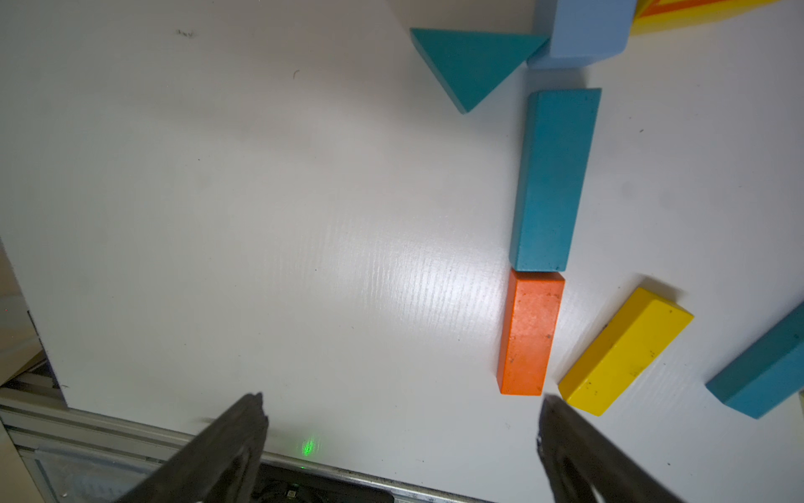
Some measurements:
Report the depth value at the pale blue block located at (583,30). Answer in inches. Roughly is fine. 4 in
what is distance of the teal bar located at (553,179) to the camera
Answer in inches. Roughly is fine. 6 in
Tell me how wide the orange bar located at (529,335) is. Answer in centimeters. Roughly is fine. 3 cm
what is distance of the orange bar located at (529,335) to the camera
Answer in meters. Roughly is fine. 0.18 m
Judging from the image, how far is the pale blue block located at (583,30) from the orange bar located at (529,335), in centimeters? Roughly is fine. 15 cm
